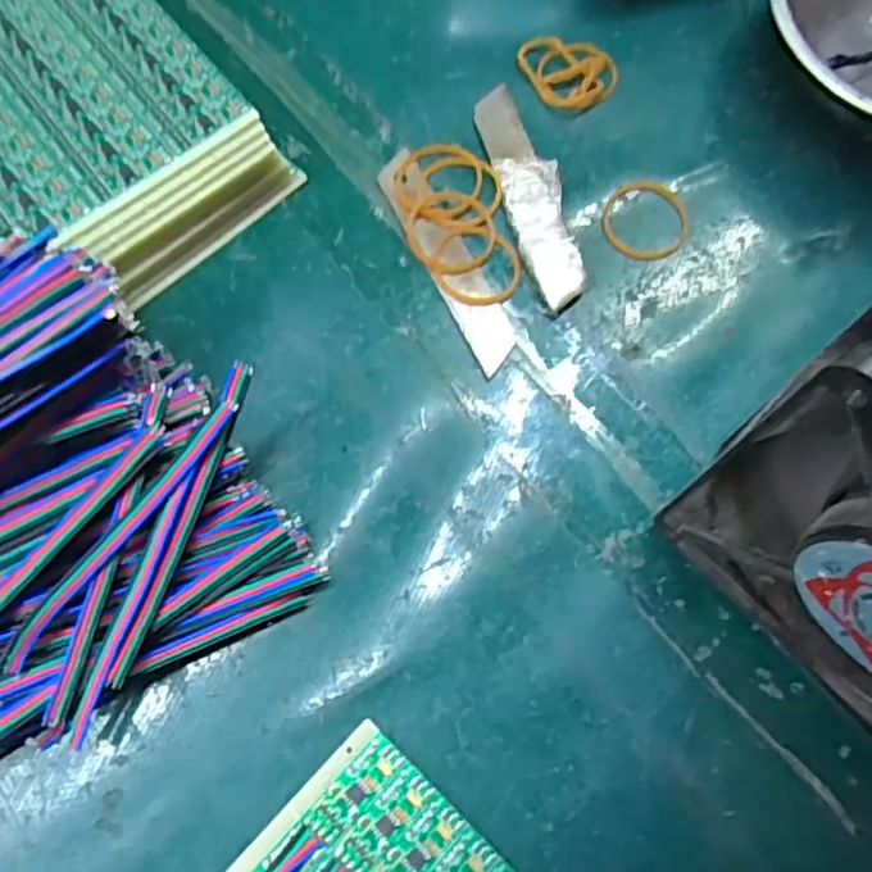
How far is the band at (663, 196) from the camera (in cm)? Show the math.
Edges: (600, 220), (690, 221)
Real span ≈ 3.4 cm
Span in the image = sqrt((690 - 600)^2 + (221 - 220)^2) = 90 px
Focal length ≈ 740 px
Depth = focal length * real span / span in the image = 740 * 3.4 / 90 = 28.0 cm
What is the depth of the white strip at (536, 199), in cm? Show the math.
Edges: (495, 88), (571, 303)
Real span ≈ 8.6 cm
Span in the image = sqrt((571 - 495)^2 + (303 - 88)^2) = 228 px
Depth = focal length * real span / span in the image = 740 * 8.6 / 228 = 27.9 cm
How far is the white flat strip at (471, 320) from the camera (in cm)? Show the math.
Edges: (392, 159), (504, 361)
Real span ≈ 8.5 cm
Span in the image = sqrt((504 - 392)^2 + (361 - 159)^2) = 231 px
Depth = focal length * real span / span in the image = 740 * 8.5 / 231 = 27.2 cm
